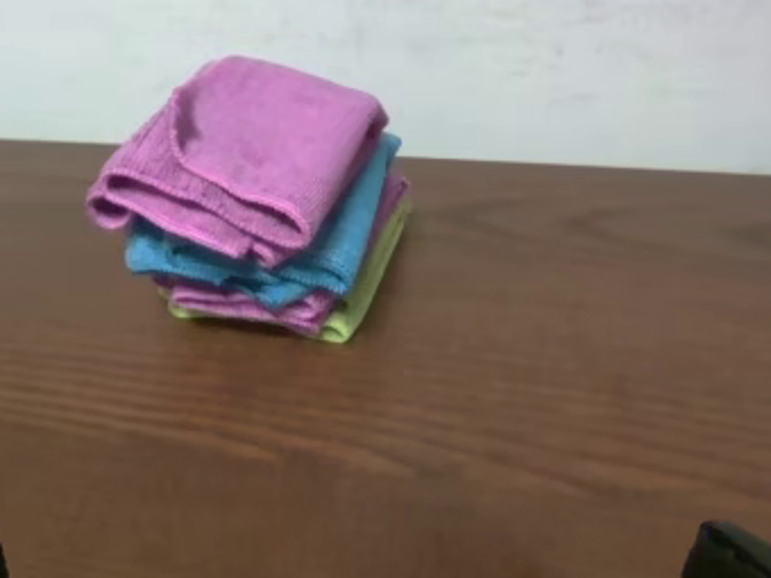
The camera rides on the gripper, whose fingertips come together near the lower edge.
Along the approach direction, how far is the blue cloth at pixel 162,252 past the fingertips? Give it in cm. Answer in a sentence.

Along the tool axis, the blue cloth at pixel 162,252 sits beyond the tool tip by 28.0 cm.

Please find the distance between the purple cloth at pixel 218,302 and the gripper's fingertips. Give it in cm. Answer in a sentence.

From the end effector fingertips to the purple cloth at pixel 218,302 it is 31.4 cm.

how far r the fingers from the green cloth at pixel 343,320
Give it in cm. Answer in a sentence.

Right now, the green cloth at pixel 343,320 is 31.0 cm from the gripper tips.

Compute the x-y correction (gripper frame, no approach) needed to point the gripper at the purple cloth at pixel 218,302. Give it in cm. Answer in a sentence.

The sideways and vertical offset from the gripper's axis to the purple cloth at pixel 218,302 is 6.5 cm to the left and 10.8 cm down.

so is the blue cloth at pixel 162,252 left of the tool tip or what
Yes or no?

yes

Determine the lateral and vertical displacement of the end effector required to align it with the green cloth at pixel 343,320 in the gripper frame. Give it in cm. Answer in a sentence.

The in-plane displacement from the gripper axis to the green cloth at pixel 343,320 amounts to 0.3 cm to the right and 11.8 cm down.

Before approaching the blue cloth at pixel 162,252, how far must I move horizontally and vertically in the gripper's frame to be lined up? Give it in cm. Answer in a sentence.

The in-plane displacement from the gripper axis to the blue cloth at pixel 162,252 amounts to 9.1 cm to the left and 7.5 cm down.

